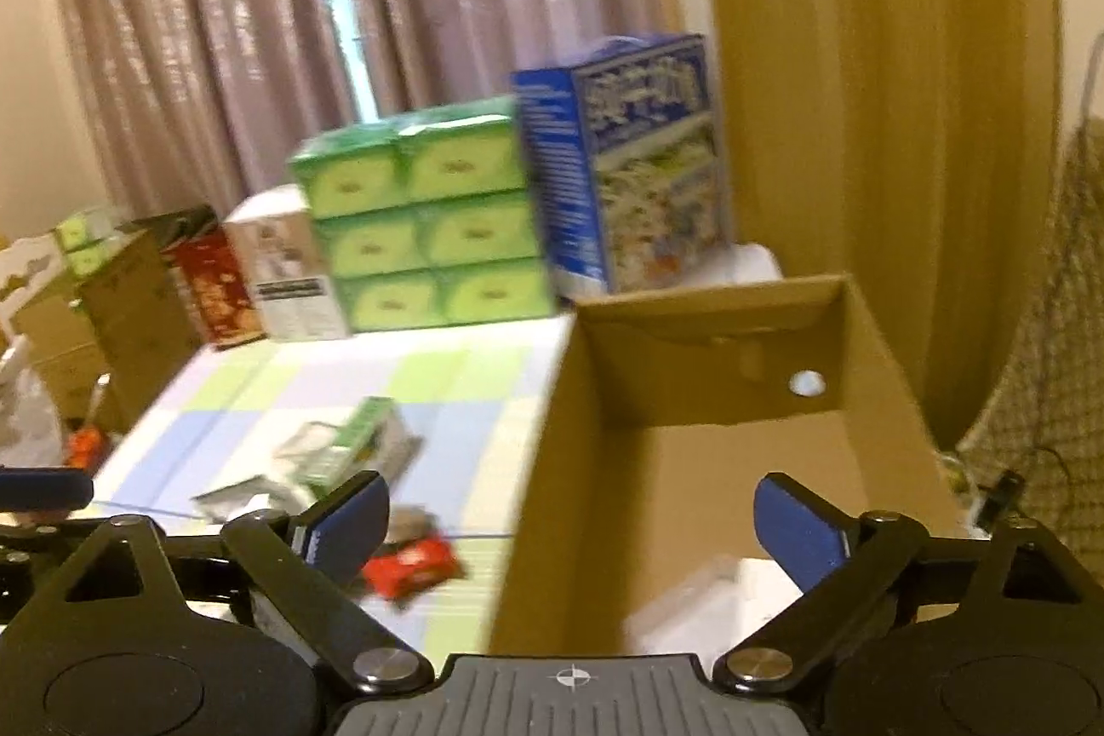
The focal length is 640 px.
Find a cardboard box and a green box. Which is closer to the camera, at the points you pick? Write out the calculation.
Cardboard box: at (675, 409), depth ≈ 51.8 cm
Green box: at (477, 228), depth ≈ 67.5 cm
Comparison: 51.8 < 67.5
Answer: cardboard box
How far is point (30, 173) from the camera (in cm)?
143.4
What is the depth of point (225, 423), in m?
0.655
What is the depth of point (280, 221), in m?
0.696
